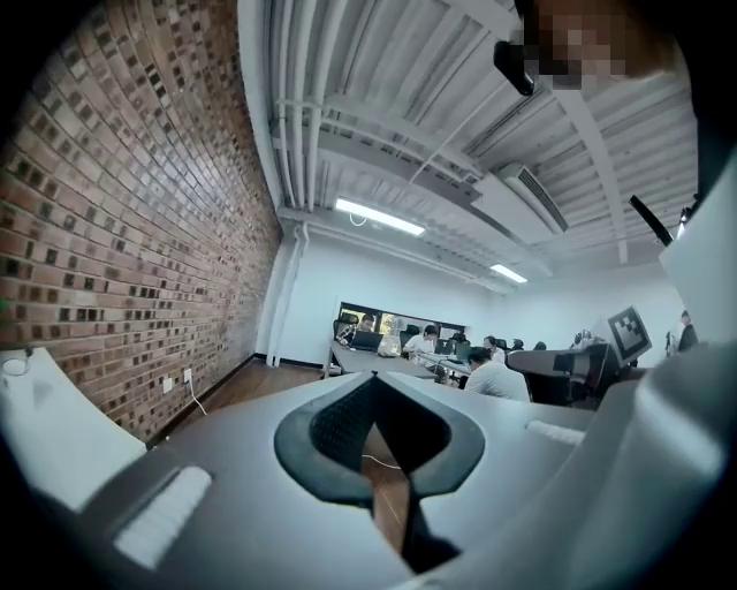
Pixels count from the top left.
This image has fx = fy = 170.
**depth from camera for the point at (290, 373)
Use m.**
2.430 meters

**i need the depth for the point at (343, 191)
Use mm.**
2522 millimeters

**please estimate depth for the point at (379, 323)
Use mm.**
3562 millimeters

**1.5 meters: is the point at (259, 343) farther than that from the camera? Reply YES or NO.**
YES

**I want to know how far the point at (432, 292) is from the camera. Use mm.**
3894 millimeters

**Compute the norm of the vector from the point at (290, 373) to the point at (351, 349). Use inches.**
54.8 inches

